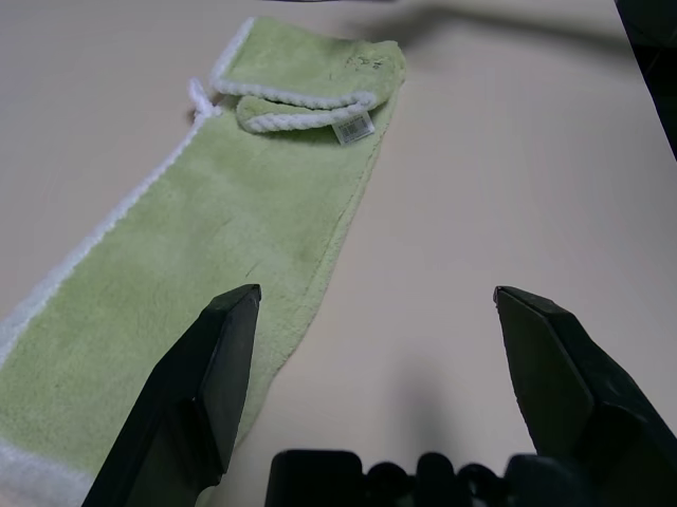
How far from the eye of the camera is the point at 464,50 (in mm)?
384

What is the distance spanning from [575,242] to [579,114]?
14.0 cm

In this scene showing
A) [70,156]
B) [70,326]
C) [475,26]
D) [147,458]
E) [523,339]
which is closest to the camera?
[147,458]

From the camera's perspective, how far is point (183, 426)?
0.075 metres

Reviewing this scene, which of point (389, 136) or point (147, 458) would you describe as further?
point (389, 136)

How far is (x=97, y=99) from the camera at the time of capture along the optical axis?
0.325 meters

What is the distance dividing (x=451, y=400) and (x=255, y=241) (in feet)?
0.408

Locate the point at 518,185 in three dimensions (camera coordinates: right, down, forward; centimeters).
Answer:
(11.4, -4.6, 26.0)

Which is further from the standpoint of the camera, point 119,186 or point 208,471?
point 119,186

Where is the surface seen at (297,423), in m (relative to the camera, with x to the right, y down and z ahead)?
(-0.016, 0.067, 0.167)

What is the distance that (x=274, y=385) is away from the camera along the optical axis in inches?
6.95

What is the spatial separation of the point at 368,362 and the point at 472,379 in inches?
1.77

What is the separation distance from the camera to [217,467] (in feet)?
0.276

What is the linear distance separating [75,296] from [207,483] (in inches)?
6.13

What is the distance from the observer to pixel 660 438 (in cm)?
6.4

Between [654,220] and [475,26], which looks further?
[475,26]

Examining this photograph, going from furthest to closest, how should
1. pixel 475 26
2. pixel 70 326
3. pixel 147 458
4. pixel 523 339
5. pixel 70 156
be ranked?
pixel 475 26 → pixel 70 156 → pixel 70 326 → pixel 523 339 → pixel 147 458

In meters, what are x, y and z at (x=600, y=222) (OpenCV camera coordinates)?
(0.153, -0.021, 0.240)

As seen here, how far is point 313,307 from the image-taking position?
0.655ft

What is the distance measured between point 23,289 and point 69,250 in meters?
0.029

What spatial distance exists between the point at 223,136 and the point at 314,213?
0.098m

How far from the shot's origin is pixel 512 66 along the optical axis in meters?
0.364

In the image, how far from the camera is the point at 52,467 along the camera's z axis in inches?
6.12
